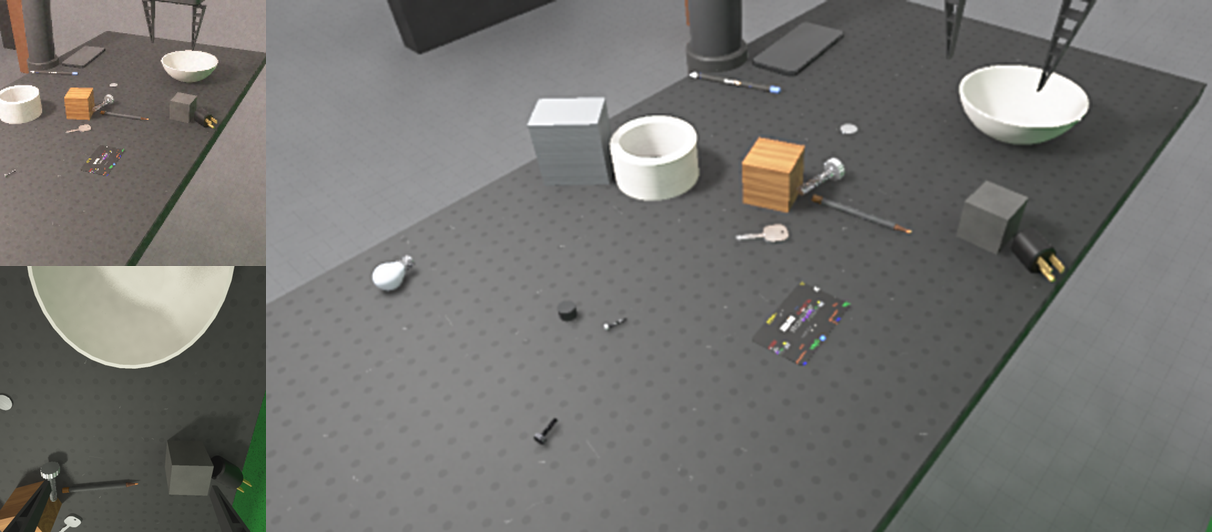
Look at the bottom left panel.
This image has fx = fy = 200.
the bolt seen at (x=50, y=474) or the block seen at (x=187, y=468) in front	the block
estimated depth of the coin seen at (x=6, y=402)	23.5 cm
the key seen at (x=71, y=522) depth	31.9 cm
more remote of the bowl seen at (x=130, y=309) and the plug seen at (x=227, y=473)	the plug
